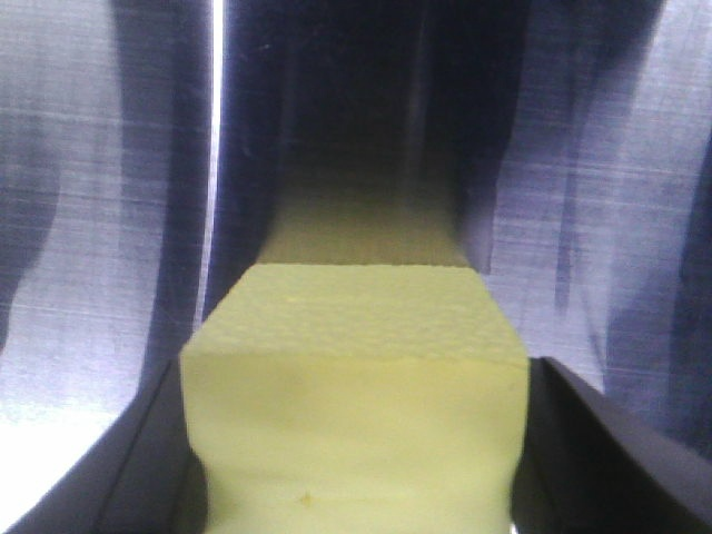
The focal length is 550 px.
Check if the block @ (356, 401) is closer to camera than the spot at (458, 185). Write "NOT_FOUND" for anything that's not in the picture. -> yes
